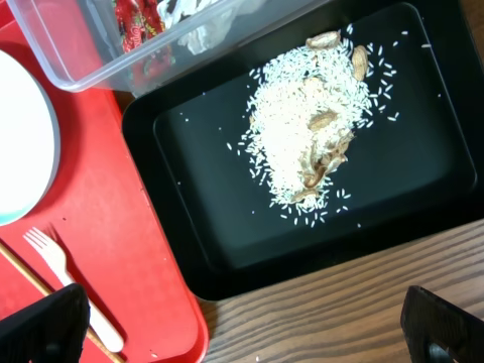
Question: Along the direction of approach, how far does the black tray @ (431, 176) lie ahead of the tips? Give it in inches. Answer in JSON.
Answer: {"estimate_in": 7.0}

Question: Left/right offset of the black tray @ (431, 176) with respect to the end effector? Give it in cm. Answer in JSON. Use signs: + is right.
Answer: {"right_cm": 15.4}

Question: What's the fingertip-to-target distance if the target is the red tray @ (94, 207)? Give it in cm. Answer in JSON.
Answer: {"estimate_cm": 28.6}

